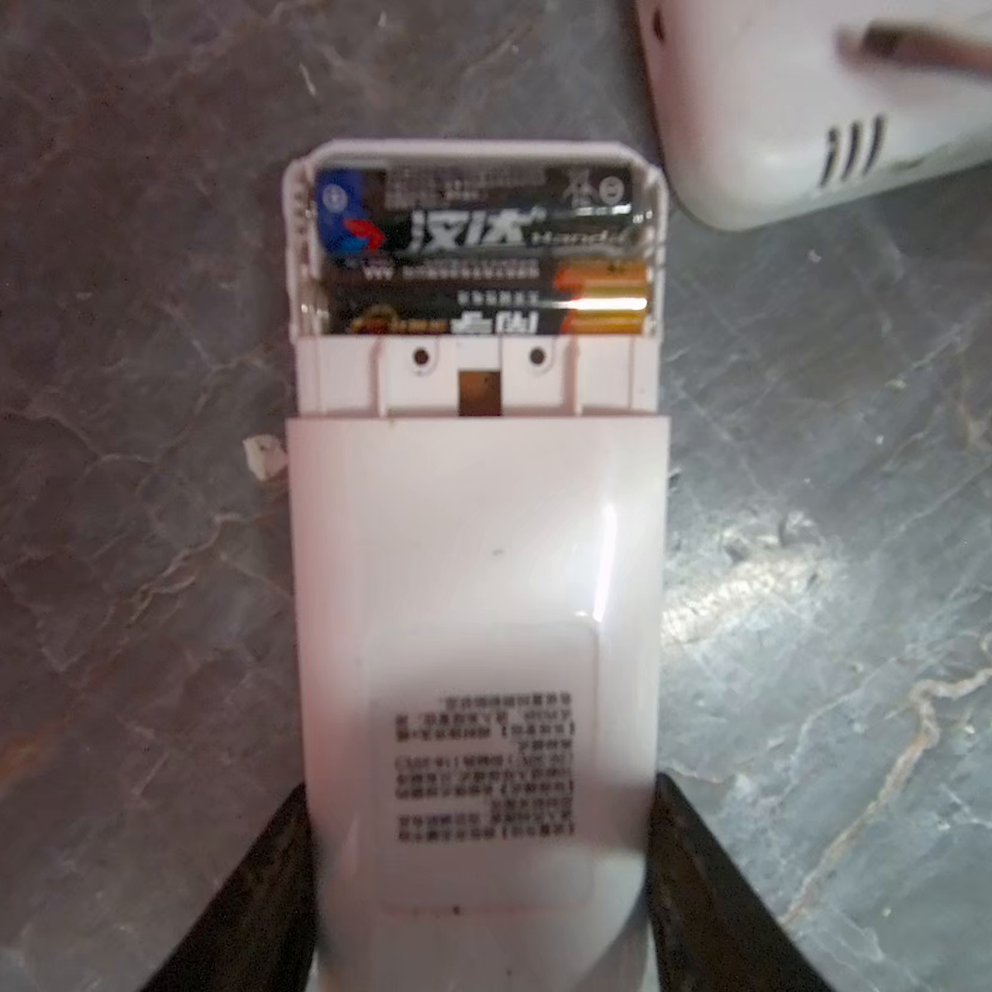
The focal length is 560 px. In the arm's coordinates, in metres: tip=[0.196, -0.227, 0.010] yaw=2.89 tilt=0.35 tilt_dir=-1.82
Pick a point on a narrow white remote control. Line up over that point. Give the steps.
Narrow white remote control: pixel (479, 559)
Spot straight below the gripper: (475, 815)
Offset right in the image: about 0.001 m
Offset up in the image: about 0.045 m
Image right, in the arm's axes = (cos(yaw), sin(yaw)) = (cos(2.89), sin(2.89)) = (-0.969, 0.249)
Image up, in the arm's axes = (-sin(yaw), cos(yaw)) = (-0.249, -0.969)
Move = offset right * image right + offset up * image up = 0.001 * (-0.969, 0.249) + 0.045 * (-0.249, -0.969) = (-0.012, -0.043) m
Goal = tip + move = (0.196, -0.227) + (-0.012, -0.043) = (0.184, -0.270) m
Distance to move = sqrt((-0.012)^2 + (-0.043)^2) = 0.045 m
Lined up before the move (within 0.02 m)? 0.045 >= 0.02, so no
